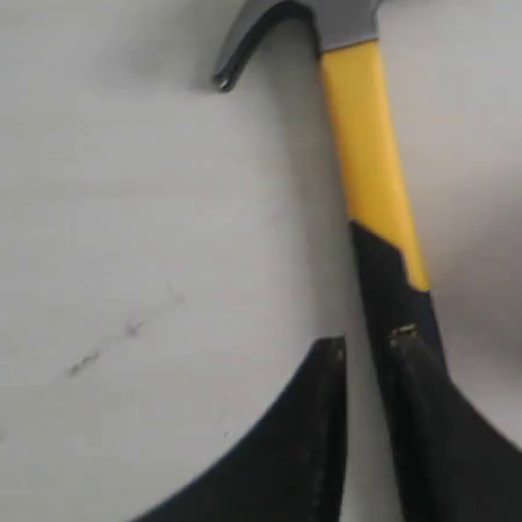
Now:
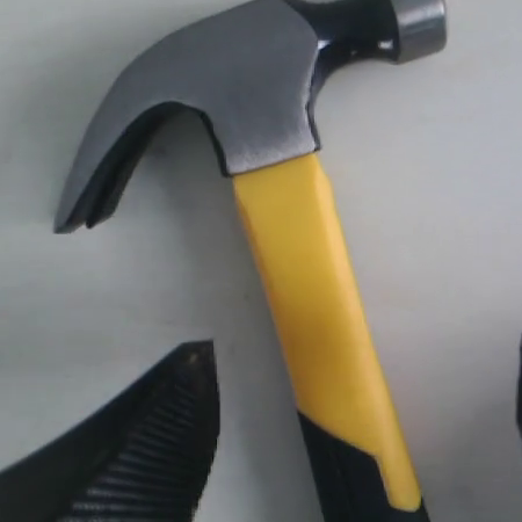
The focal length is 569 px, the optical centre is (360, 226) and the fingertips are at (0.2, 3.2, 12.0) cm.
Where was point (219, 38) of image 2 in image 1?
out of view
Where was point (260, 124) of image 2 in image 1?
[344, 17]
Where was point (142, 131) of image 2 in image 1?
[266, 23]
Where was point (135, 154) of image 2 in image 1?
[259, 39]
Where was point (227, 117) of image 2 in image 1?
[325, 10]
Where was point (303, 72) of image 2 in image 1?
out of view
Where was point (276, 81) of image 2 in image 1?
out of view
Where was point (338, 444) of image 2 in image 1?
[375, 239]
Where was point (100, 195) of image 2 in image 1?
[235, 65]
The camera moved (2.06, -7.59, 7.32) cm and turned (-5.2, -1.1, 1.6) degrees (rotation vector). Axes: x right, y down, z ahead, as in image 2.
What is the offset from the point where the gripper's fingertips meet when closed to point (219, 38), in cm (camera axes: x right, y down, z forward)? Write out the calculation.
Same point in image 1: out of view, so can't triangulate
Estimated depth ~ 14.0 cm
Right of the camera = (x - centre x) * depth / focal length = (219 - 360) * 14.0 / 569 = -3.5 cm
Down from the camera = (y - centre y) * depth / focal length = (38 - 226) * 14.0 / 569 = -4.6 cm
From the fingertips = (right, down, depth) - fingertips = (-3.5, -4.6, 14.0) - (0.2, 3.2, 12.0) = (-3.7, -7.8, 2.0) cm
Would the fingertips close on that exact spot? no
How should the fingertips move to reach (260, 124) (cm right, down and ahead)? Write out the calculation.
Same point in image 1: (344, 17)
Lens distortion: small
Corrected for the turn = (344, 17) rotated by (5.2, 1.1, -1.6) degrees = (348, -43)
Shift in y = -43 - 124 = -167 px
Pixels from centre = -43 - 226 = -269 px
Depth = (focal length * move down - pixels from centre * move ahead) / shift = (569 * (-7.59) - (-269) * 7.32) / (-167) = (-4318.71 - (-1969.08)) / (-167) = -2349.63 / (-167) = 14.1 cm
Right of the camera = (x - centre x) * depth / focal length = (260 - 360) * 14.1 / 569 = -2.5 cm
Down from the camera = (y - centre y) * depth / focal length = (124 - 226) * 14.1 / 569 = -2.5 cm
From the fingertips = (right, down, depth) - fingertips = (-2.5, -2.5, 14.1) - (0.2, 3.2, 12.0) = (-2.7, -5.7, 2.1) cm
Would the fingertips close on that exact spot? no
